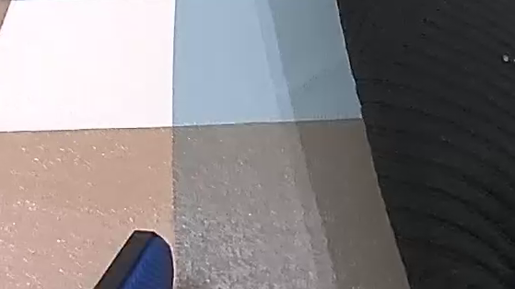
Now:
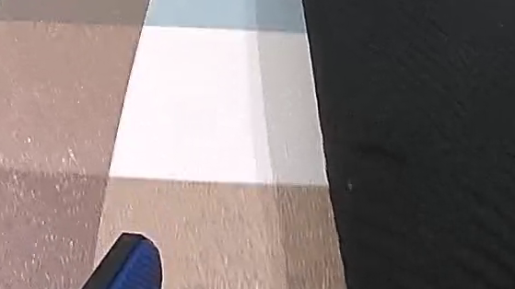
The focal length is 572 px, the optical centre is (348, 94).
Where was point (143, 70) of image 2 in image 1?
[12, 38]
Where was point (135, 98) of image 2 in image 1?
[3, 63]
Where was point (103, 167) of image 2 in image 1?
out of view
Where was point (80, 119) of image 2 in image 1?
out of view
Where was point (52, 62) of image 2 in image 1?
out of view
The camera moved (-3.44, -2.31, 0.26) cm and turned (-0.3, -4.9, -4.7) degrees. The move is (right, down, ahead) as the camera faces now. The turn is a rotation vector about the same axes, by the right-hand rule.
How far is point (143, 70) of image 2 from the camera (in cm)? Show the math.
Match in image 1: (12, 38)
Lens distortion: too large to triangulate
Depth by eye ≈ 19.3 cm
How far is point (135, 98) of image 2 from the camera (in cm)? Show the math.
Match in image 1: (3, 63)
Lens distortion: too large to triangulate
Depth by eye ≈ 18.4 cm
